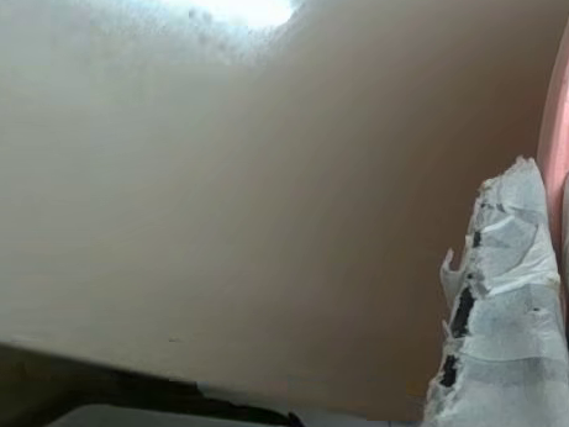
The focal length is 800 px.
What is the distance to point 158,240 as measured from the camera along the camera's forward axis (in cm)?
22.0

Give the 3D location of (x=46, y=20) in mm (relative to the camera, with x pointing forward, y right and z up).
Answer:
(210, -54, 45)

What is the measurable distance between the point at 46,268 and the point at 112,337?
0.076 ft

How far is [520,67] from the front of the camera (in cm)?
24.8

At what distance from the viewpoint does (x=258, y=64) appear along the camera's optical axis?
0.736 ft

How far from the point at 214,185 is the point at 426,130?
0.07 meters

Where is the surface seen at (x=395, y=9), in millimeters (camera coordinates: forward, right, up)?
(234, 32, 59)

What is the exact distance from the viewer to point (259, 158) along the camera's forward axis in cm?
22.6

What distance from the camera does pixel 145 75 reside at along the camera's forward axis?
0.711 ft

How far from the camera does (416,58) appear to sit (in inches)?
9.35

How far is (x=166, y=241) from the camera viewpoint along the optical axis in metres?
0.22

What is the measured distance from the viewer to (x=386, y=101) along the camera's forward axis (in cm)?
23.6

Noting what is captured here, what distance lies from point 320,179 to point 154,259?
0.161 ft

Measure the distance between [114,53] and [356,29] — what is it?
0.212 ft

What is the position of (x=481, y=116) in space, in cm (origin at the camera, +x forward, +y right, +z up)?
(24.5, 6.1, 3.1)

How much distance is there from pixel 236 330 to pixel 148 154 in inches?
2.04

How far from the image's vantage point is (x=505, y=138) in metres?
0.25
